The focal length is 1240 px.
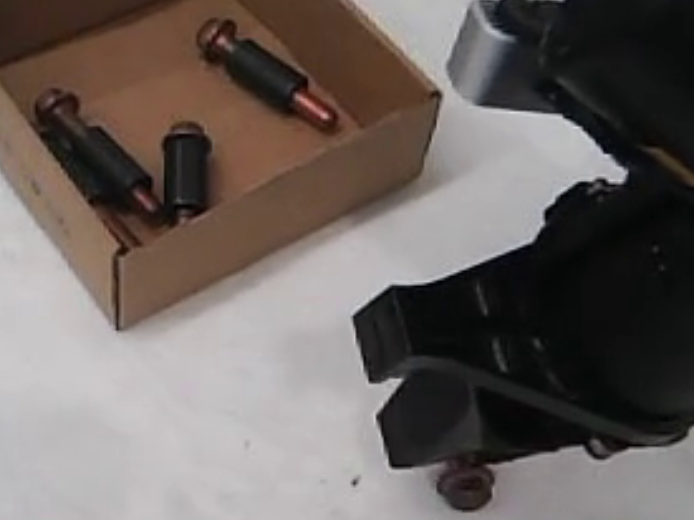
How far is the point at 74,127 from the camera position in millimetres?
496

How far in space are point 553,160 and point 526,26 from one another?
0.739ft

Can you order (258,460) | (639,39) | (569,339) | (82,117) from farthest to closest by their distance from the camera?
(82,117) → (258,460) → (569,339) → (639,39)

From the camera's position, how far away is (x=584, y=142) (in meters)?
0.550

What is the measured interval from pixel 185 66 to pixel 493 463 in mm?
221

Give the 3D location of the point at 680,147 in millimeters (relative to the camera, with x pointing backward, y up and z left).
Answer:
(-273, 23, -70)

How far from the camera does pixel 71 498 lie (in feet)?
1.371

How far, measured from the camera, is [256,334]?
468mm

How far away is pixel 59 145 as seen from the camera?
1.628ft

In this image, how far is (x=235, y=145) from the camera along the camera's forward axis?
52.1 cm

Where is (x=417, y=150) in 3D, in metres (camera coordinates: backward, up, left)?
(-0.507, 0.044, -0.028)

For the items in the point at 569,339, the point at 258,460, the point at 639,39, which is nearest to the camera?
the point at 639,39

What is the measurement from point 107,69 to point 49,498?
0.668ft

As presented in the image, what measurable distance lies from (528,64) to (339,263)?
0.620 feet

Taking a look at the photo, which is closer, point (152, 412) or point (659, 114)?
point (659, 114)

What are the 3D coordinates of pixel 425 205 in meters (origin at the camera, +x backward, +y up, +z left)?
(-0.518, 0.022, -0.032)

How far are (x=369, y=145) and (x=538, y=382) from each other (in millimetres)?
177

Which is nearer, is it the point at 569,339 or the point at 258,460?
the point at 569,339

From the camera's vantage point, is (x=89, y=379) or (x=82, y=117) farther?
(x=82, y=117)

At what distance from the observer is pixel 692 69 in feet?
0.856

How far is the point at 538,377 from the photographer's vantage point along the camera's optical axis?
0.324 meters

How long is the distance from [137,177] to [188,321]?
6.2 cm

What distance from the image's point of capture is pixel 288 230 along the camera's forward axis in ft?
1.596
